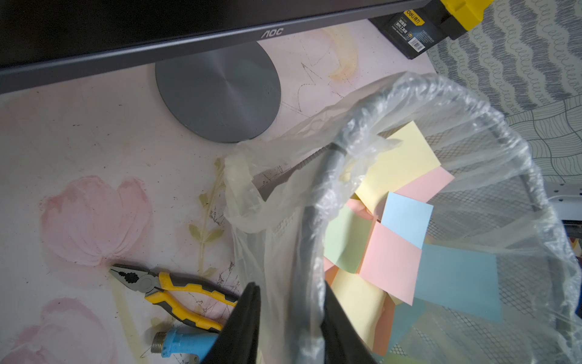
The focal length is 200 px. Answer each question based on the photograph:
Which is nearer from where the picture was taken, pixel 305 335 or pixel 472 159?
pixel 305 335

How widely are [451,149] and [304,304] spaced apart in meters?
0.19

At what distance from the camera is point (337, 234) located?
17.2cm

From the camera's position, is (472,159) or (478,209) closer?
(472,159)

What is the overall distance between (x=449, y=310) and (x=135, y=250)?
1.194 feet

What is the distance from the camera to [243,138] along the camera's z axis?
0.34m

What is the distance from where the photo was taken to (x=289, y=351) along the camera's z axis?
7.3 centimetres

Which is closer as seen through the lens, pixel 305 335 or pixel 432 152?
pixel 305 335

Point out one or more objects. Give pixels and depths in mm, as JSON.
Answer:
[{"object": "blue plastic fitting", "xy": [185, 341], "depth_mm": 257}]

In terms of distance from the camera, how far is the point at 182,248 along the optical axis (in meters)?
0.29

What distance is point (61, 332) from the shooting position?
23.0 cm

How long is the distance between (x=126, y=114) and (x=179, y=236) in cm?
17.6

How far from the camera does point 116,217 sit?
265mm

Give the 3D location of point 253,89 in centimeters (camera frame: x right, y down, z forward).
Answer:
(-5.8, -14.3, 35.3)

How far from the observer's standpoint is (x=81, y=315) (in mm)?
238

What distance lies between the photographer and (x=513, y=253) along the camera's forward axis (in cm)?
17.9

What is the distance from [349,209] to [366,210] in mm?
27

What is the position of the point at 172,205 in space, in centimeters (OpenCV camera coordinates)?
(-16.3, 3.8, 29.2)
